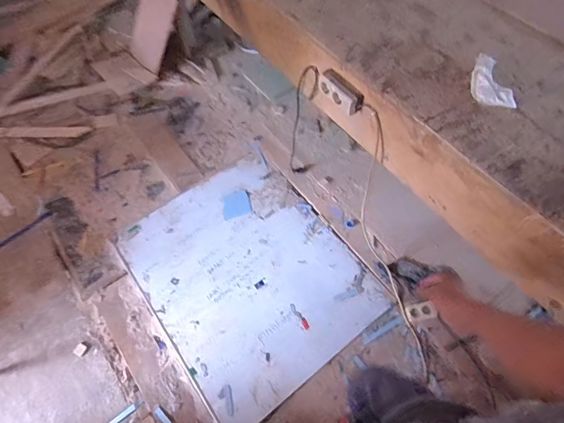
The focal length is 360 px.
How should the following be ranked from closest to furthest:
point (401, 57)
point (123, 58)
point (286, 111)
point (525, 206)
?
point (525, 206)
point (401, 57)
point (286, 111)
point (123, 58)

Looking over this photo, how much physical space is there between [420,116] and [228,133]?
1.17 meters

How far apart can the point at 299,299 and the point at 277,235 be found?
0.967ft

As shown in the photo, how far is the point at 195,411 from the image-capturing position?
4.064 feet

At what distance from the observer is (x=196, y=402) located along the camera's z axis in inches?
49.21

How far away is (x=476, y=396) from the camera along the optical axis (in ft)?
3.96

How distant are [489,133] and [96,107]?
188.0 cm

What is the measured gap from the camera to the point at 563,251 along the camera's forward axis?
0.69 meters

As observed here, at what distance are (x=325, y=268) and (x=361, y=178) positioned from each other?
45.4 centimetres

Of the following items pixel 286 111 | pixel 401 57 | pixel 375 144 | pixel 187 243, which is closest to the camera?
pixel 401 57

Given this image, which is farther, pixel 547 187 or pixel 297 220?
pixel 297 220

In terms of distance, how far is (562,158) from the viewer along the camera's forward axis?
752 millimetres

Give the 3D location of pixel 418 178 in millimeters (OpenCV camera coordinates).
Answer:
(357, -86, 929)

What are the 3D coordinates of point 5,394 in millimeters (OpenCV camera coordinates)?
(-1006, 667, 1311)

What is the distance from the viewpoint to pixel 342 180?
163.7cm

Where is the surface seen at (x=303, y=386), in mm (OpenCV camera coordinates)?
(77, 614, 1249)

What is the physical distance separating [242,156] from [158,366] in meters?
0.98

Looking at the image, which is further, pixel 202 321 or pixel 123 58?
pixel 123 58

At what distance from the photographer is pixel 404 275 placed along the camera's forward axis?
4.533 ft

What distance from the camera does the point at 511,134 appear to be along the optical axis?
0.77 metres

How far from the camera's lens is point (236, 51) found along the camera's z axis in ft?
6.61

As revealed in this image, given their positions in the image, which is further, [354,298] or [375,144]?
[354,298]

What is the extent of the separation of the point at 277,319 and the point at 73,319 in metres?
0.81
